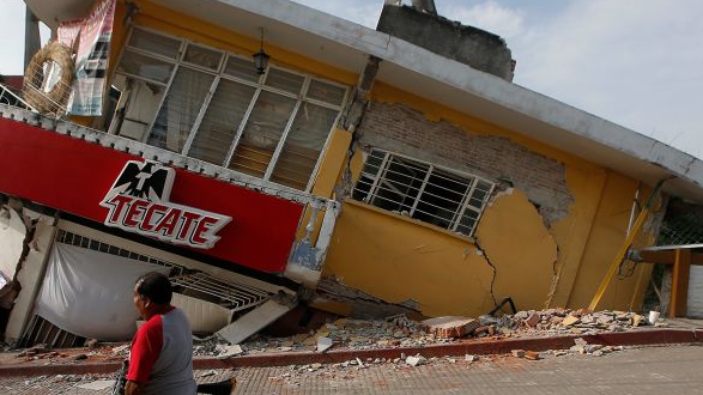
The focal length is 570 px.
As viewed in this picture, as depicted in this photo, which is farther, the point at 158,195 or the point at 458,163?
the point at 458,163

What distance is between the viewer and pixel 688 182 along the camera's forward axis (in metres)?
9.33

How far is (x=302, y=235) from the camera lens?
8094mm

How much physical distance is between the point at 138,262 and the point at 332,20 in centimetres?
460

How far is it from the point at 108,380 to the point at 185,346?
14.8 ft

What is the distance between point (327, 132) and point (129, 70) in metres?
3.42

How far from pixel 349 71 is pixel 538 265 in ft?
14.5

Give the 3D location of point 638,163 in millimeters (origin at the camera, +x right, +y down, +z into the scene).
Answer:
(4292, -478, 9131)

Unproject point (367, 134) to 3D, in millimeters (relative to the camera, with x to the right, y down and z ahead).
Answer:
(220, -991, 9333)

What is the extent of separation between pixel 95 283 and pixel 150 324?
6.31 metres

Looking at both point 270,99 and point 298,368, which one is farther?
point 270,99

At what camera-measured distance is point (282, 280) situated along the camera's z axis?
847cm

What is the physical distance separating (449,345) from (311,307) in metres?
2.47

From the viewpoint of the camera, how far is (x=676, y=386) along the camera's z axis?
5.75 metres

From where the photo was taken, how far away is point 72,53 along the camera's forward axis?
9.45 m

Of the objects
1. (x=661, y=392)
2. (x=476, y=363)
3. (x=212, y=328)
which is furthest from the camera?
(x=212, y=328)

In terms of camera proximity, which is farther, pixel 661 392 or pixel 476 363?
pixel 476 363

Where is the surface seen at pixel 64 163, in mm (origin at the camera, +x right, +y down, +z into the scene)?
(-4032, -483, 7663)

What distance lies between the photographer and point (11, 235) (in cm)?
888

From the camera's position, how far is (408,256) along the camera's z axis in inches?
361

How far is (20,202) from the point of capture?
8.12m

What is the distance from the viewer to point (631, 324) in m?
8.00

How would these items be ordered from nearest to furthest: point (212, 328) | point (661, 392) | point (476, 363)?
1. point (661, 392)
2. point (476, 363)
3. point (212, 328)
